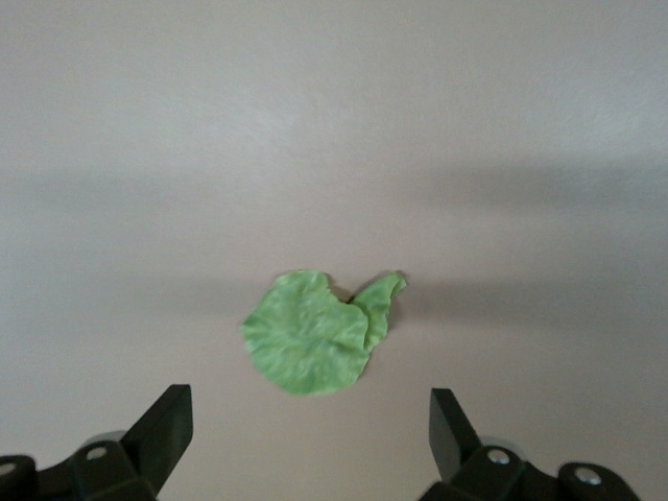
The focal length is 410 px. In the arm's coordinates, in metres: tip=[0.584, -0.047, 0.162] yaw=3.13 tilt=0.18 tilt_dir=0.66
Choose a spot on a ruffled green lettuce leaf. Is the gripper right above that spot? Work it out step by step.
Ruffled green lettuce leaf: pixel (318, 332)
Going straight down, the gripper lands at: (353, 290)
Error right in the image ≈ -0.029 m
Error up in the image ≈ -0.034 m
Image right, in the arm's axes = (cos(yaw), sin(yaw)) = (cos(3.13), sin(3.13)) = (-1.000, 0.012)
Image up, in the arm's axes = (-sin(yaw), cos(yaw)) = (-0.012, -1.000)
Move = error right * image right + error up * image up = -0.029 * (-1.000, 0.012) + (-0.034) * (-0.012, -1.000) = (0.029, 0.034) m
New position = tip + move = (0.584, -0.047) + (0.029, 0.034) = (0.613, -0.013) m
Length of the move = sqrt(0.029^2 + 0.034^2) = 0.045 m
Lined up (within 0.02 m)? 0.045 >= 0.02, so no
